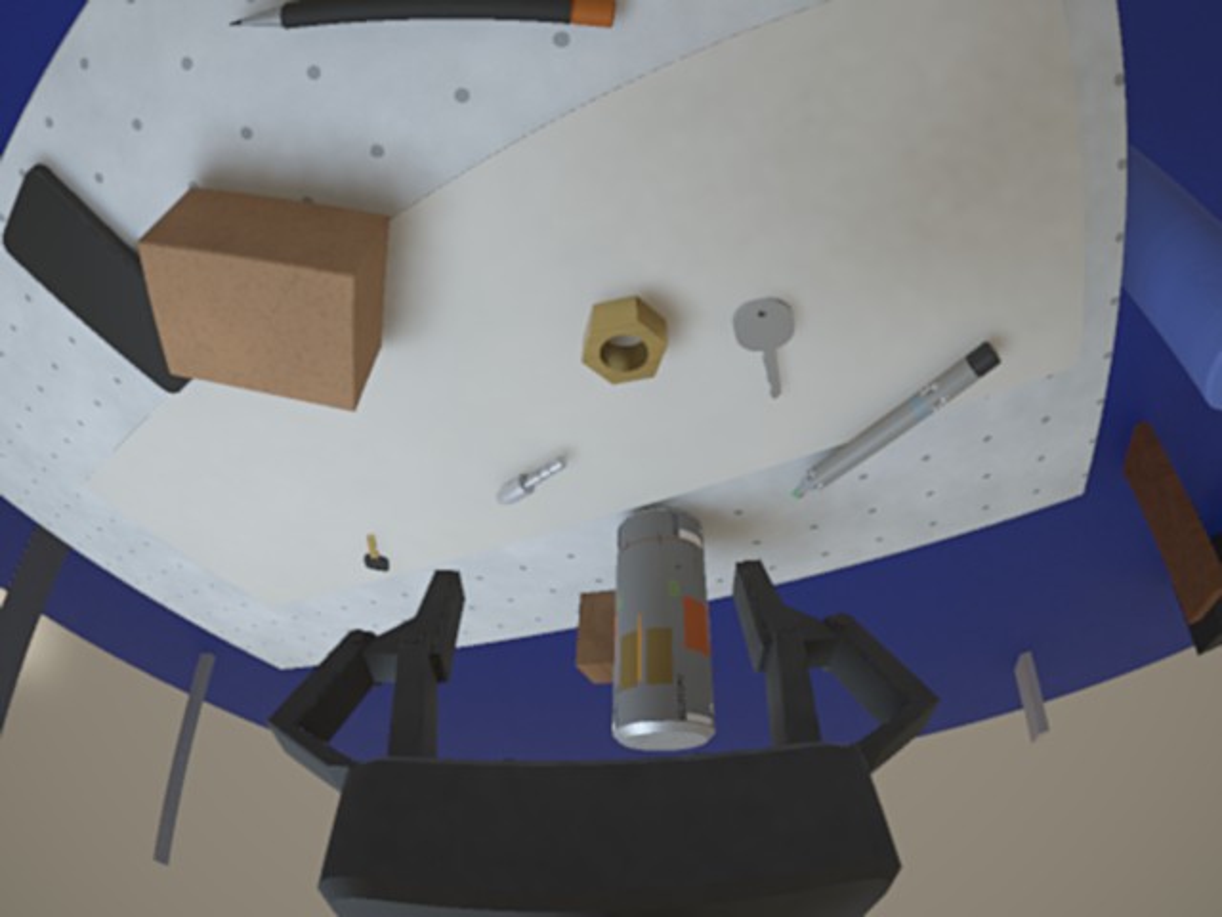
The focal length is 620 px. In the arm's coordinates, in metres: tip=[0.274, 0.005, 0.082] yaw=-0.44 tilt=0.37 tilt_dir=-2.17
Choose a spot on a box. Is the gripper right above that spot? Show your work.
Box: at (268, 293)
Going straight down, the gripper lands at: (607, 335)
Error right in the image ≈ -0.122 m
Error up in the image ≈ 0.044 m
Image right, in the arm's axes = (cos(yaw), sin(yaw)) = (cos(-0.44), sin(-0.44)) = (0.905, -0.426)
Image up, in the arm's axes = (-sin(yaw), cos(yaw)) = (0.426, 0.905)
Move = error right × image right + error up × image up = -0.122 × (0.905, -0.426) + 0.044 × (0.426, 0.905) = (-0.092, 0.092) m
Target = tip + move = (0.274, 0.005) + (-0.092, 0.092) = (0.182, 0.097) m
Length of the move = √((-0.092)² + 0.092²) = 0.130 m
Lined up (within 0.02 m)? 0.130 ≥ 0.02, so no
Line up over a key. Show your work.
Key: at (764, 333)
Going straight down, the gripper lands at: (607, 335)
Error right in the image ≈ 0.066 m
Error up in the image ≈ -0.007 m
Image right, in the arm's axes = (cos(yaw), sin(yaw)) = (cos(-0.44), sin(-0.44)) = (0.905, -0.426)
Image up, in the arm's axes = (-sin(yaw), cos(yaw)) = (0.426, 0.905)
Move = error right × image right + error up × image up = 0.066 × (0.905, -0.426) + (-0.007) × (0.426, 0.905) = (0.057, -0.034) m
Target = tip + move = (0.274, 0.005) + (0.057, -0.034) = (0.331, -0.029) m
Length of the move = √(0.057² + (-0.034)²) = 0.066 m
Lined up to begin with (within 0.02 m)? 0.066 ≥ 0.02, so no
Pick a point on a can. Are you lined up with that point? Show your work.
Can: at (661, 633)
Going straight down, the gripper lands at: (607, 335)
Error right in the image ≈ 0.029 m
Error up in the image ≈ -0.139 m
Image right, in the arm's axes = (cos(yaw), sin(yaw)) = (cos(-0.44), sin(-0.44)) = (0.905, -0.426)
Image up, in the arm's axes = (-sin(yaw), cos(yaw)) = (0.426, 0.905)
Move = error right × image right + error up × image up = 0.029 × (0.905, -0.426) + (-0.139) × (0.426, 0.905) = (-0.033, -0.138) m
Target = tip + move = (0.274, 0.005) + (-0.033, -0.138) = (0.241, -0.133) m
Length of the move = √((-0.033)² + (-0.138)²) = 0.142 m
Lined up (within 0.02 m)? 0.142 ≥ 0.02, so no
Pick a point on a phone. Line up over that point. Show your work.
Phone: at (86, 270)
Going straight down, the gripper lands at: (607, 335)
Error right in the image ≈ -0.253 m
Error up in the image ≈ 0.049 m
Image right, in the arm's axes = (cos(yaw), sin(yaw)) = (cos(-0.44), sin(-0.44)) = (0.905, -0.426)
Image up, in the arm's axes = (-sin(yaw), cos(yaw)) = (0.426, 0.905)
Move = error right × image right + error up × image up = -0.253 × (0.905, -0.426) + 0.049 × (0.426, 0.905) = (-0.208, 0.152) m
Target = tip + move = (0.274, 0.005) + (-0.208, 0.152) = (0.066, 0.157) m
Length of the move = √((-0.208)² + 0.152²) = 0.258 m
Lined up to begin with (within 0.02 m)? 0.258 ≥ 0.02, so no
